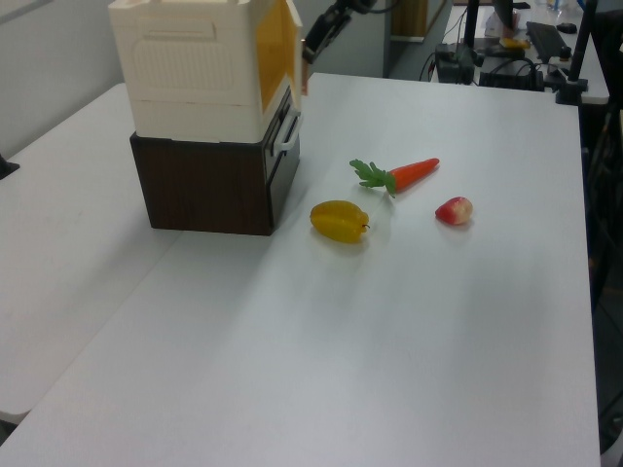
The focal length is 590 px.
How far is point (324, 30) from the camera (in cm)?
97.5
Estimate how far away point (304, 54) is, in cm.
104.0
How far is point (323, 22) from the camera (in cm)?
96.6
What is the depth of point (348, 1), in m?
0.965
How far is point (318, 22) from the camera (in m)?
0.971
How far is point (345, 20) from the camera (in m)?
0.997
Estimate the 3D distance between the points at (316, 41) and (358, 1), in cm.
9.5
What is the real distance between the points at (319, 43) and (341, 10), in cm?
6.3
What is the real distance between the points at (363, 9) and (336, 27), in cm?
5.6
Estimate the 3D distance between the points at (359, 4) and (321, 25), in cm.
7.0
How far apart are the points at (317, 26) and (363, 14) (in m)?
0.081
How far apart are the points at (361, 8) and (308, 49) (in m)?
0.117
